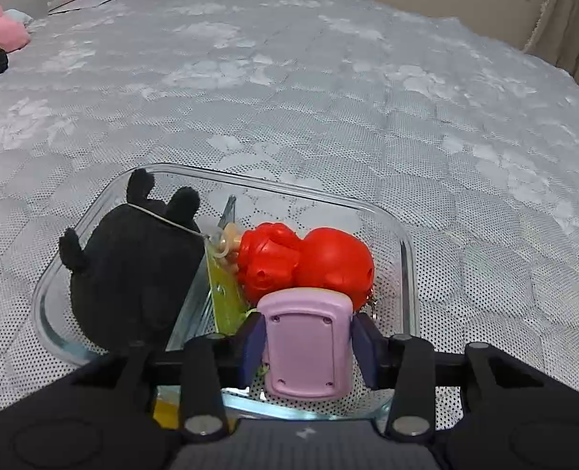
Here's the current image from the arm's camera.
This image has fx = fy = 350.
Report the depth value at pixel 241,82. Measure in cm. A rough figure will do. 44 cm from the camera.
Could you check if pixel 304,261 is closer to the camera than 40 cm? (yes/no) Yes.
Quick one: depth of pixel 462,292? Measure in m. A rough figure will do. 0.24 m, roughly.
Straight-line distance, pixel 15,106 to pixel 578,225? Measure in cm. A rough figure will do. Roughly 78 cm in a straight line.
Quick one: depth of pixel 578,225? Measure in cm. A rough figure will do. Maybe 31 cm.
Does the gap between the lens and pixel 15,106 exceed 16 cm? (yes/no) Yes.
